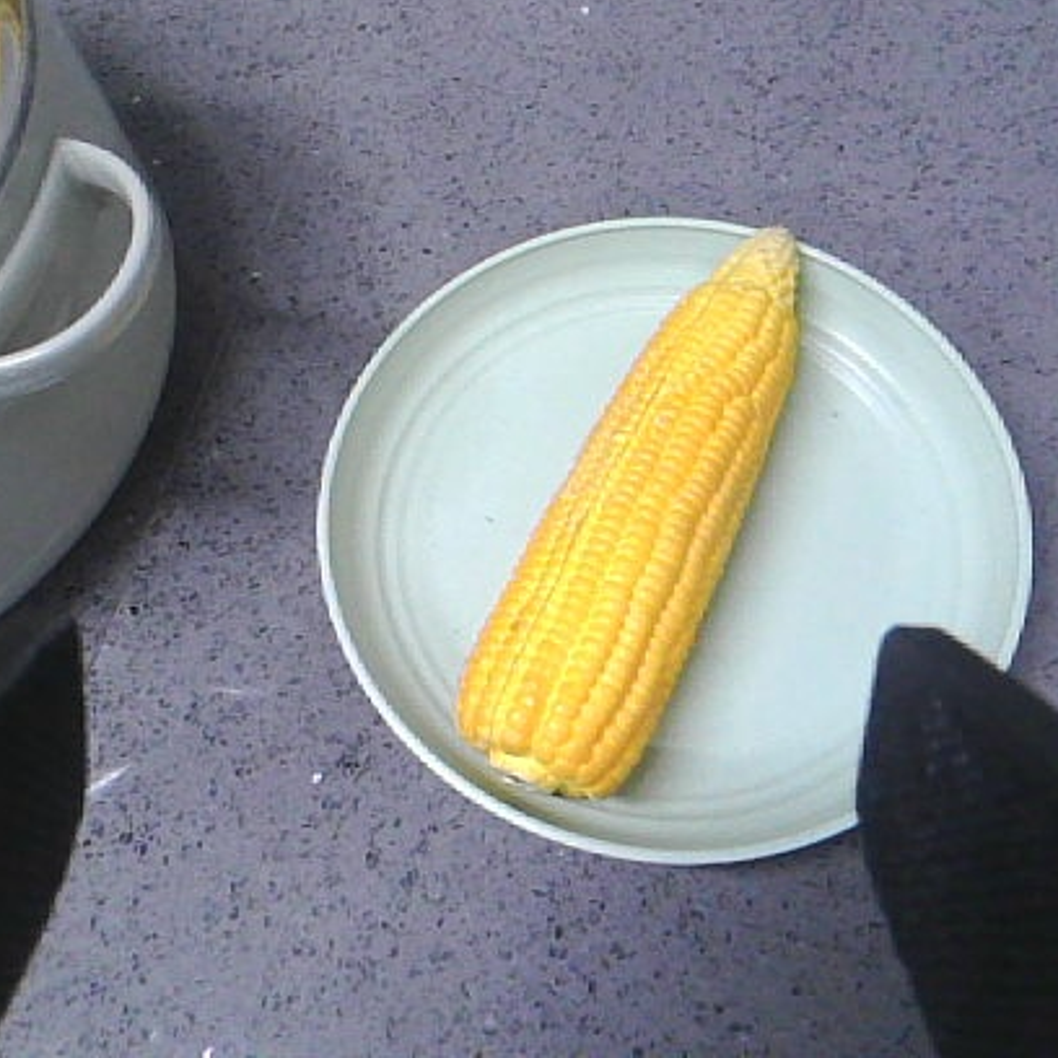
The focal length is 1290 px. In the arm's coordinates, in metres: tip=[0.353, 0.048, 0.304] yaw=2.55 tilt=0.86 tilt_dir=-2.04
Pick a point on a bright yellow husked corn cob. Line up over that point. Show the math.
Bright yellow husked corn cob: at (584, 641)
Going straight down, the gripper lands at: (591, 950)
Gap right in the picture ≈ 0.002 m
Gap up in the picture ≈ 0.067 m
Picture right, in the arm's axes = (cos(yaw), sin(yaw)) = (cos(2.55), sin(2.55)) = (-0.830, 0.558)
Picture up, in the arm's axes = (-sin(yaw), cos(yaw)) = (-0.558, -0.830)
Move = gap right × picture right + gap up × picture up = 0.002 × (-0.830, 0.558) + 0.067 × (-0.558, -0.830) = (-0.039, -0.054) m
Target = tip + move = (0.353, 0.048) + (-0.039, -0.054) = (0.314, -0.006) m
Length of the move = √((-0.039)² + (-0.054)²) = 0.067 m
Lined up already (within 0.02 m)? 0.067 ≥ 0.02, so no
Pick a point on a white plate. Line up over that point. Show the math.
White plate: at (890, 519)
Going straight down, the gripper lands at: (591, 950)
Gap right in the picture ≈ 0.089 m
Gap up in the picture ≈ 0.113 m
Picture right, in the arm's axes = (cos(yaw), sin(yaw)) = (cos(2.55), sin(2.55)) = (-0.830, 0.558)
Picture up, in the arm's axes = (-sin(yaw), cos(yaw)) = (-0.558, -0.830)
Move = gap right × picture right + gap up × picture up = 0.089 × (-0.830, 0.558) + 0.113 × (-0.558, -0.830) = (-0.137, -0.044) m
Target = tip + move = (0.353, 0.048) + (-0.137, -0.044) = (0.216, 0.004) m
Length of the move = √((-0.137)² + (-0.044)²) = 0.144 m
Lined up already (within 0.02 m)? 0.144 ≥ 0.02, so no
